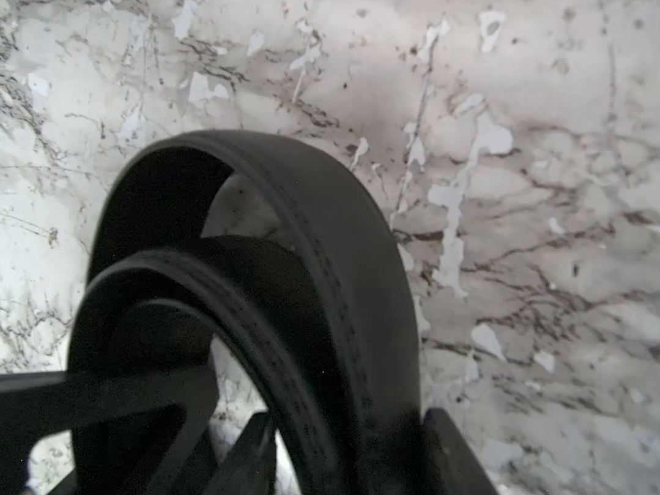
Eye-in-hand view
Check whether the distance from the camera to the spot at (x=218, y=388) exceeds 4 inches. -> yes
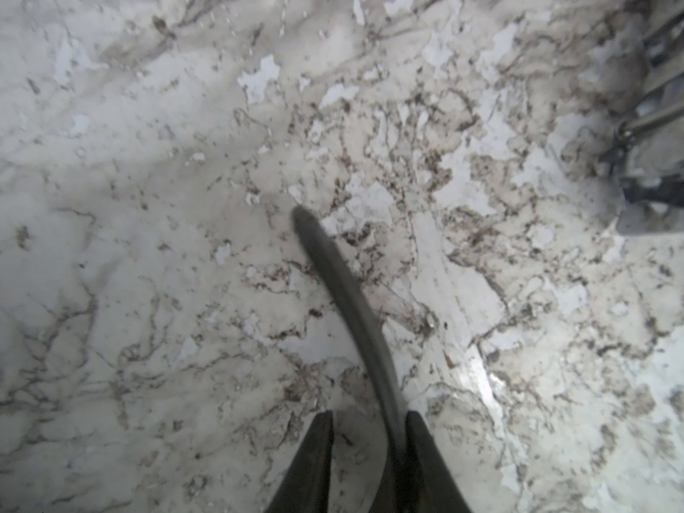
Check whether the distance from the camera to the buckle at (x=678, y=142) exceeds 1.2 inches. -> yes
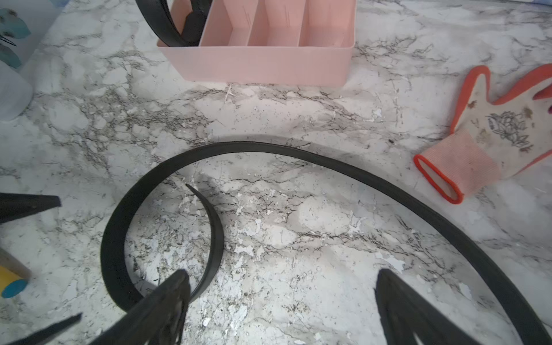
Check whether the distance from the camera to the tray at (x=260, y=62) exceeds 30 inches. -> no
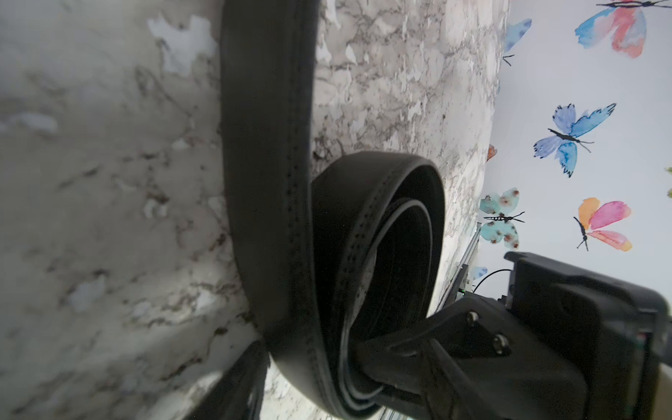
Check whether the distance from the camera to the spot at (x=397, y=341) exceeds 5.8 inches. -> no
